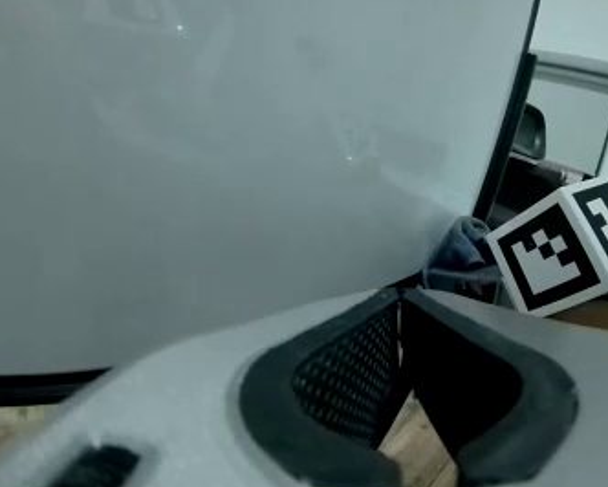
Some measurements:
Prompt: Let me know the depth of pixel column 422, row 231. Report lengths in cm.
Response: About 25.7 centimeters from the camera.

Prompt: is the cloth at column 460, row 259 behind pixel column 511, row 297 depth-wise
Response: Yes.

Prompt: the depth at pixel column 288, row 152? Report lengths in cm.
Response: Close to 13.7 centimeters.

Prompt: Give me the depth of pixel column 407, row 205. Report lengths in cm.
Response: Depth: 22.2 centimeters.

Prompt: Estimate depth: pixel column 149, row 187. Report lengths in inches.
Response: Roughly 4.4 inches.

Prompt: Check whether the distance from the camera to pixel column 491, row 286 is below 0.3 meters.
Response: Yes.

